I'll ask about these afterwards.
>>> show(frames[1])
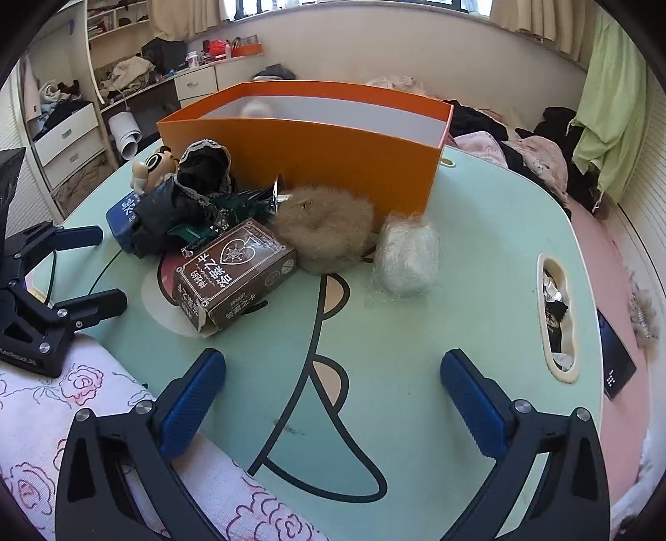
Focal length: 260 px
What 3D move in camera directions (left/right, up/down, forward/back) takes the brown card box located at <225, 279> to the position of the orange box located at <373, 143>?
Right: 70 mm, up: 63 mm, back: 8 mm
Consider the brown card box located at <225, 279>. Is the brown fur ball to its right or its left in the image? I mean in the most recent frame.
Right
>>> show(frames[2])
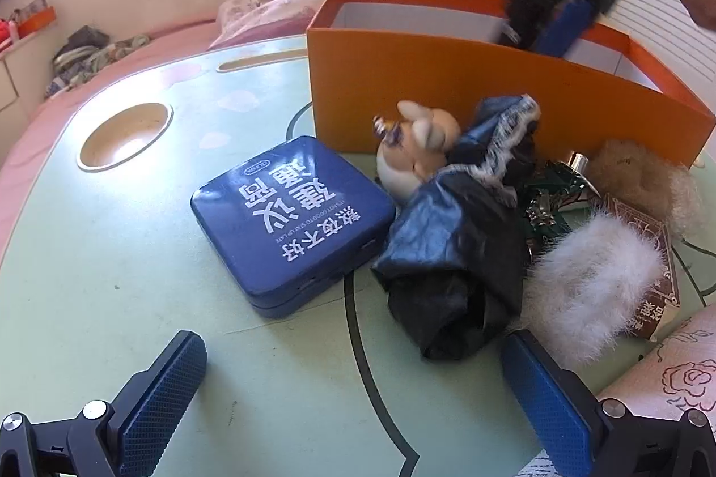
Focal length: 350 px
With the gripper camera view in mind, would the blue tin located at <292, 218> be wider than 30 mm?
Yep
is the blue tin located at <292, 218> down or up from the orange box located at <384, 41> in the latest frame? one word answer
Down
